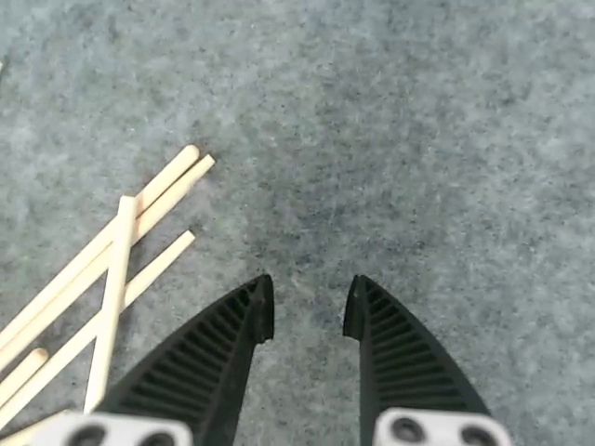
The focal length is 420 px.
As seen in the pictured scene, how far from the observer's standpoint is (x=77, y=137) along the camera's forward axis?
15.5cm

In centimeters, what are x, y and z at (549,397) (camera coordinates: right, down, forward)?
(8.1, 5.6, 13.3)

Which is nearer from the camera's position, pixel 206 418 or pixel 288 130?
pixel 206 418

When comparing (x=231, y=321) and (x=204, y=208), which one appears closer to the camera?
(x=231, y=321)

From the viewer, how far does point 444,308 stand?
13.8cm

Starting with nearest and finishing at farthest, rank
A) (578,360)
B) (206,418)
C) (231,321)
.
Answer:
(206,418) → (231,321) → (578,360)

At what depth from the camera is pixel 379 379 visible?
0.09 m

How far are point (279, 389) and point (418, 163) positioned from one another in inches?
3.52

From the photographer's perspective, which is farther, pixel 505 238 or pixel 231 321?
pixel 505 238

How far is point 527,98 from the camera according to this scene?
138 mm

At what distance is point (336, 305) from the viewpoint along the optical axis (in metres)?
0.14

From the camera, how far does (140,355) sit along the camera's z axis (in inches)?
5.85

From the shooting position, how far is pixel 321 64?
0.479ft

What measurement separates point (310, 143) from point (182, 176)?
46 mm

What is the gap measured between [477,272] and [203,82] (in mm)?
114

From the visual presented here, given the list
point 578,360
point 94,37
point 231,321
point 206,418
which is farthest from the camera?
point 94,37

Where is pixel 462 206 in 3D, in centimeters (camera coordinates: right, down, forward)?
(5.6, -0.4, 13.9)

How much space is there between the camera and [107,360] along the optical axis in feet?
0.46

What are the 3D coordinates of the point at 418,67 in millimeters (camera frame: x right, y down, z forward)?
(42, -51, 142)

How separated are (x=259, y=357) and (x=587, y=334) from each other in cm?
10.5

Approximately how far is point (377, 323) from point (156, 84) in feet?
0.37

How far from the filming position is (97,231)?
0.501 feet

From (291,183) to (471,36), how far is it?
0.08 m
